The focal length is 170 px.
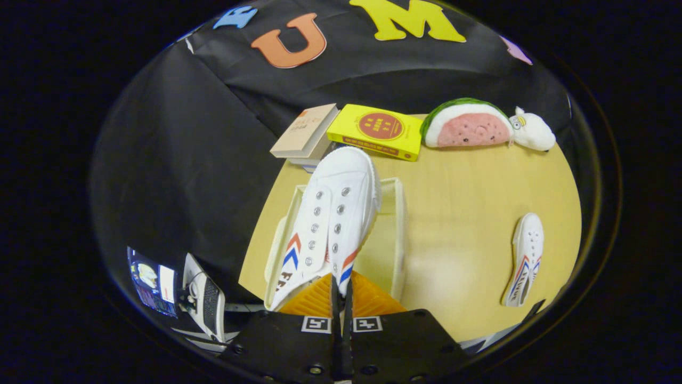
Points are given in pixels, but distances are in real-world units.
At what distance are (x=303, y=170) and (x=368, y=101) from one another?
451 millimetres

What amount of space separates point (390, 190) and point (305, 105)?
0.72 meters

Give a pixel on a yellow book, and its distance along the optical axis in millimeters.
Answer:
[375,130], 444 millimeters

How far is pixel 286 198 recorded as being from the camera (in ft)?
1.82

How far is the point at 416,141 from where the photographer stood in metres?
0.42

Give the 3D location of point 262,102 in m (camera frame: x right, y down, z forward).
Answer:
(-0.446, -0.577, 0.703)

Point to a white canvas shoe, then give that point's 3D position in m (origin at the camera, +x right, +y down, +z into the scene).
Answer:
[330, 224], at (-0.013, 0.026, 0.139)

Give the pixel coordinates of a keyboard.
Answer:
[205,304]

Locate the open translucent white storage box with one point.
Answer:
(397,234)

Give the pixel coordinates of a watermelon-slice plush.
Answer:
(466, 125)

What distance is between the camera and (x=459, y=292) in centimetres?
23.3

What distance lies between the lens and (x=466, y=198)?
1.099 ft

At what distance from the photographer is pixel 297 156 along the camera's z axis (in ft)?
1.62

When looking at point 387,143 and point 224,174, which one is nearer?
point 387,143

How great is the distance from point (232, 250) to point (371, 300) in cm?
100.3

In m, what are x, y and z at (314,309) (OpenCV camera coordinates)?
(-0.019, 0.078, 0.080)

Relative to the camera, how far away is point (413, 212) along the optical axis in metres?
0.38

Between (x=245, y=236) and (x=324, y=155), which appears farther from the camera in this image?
(x=245, y=236)

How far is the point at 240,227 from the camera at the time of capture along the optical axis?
82.3 cm

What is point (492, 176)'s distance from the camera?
325 mm

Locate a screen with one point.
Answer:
(152,285)

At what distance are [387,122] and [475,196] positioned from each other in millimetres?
339

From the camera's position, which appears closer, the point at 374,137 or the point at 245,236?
the point at 374,137
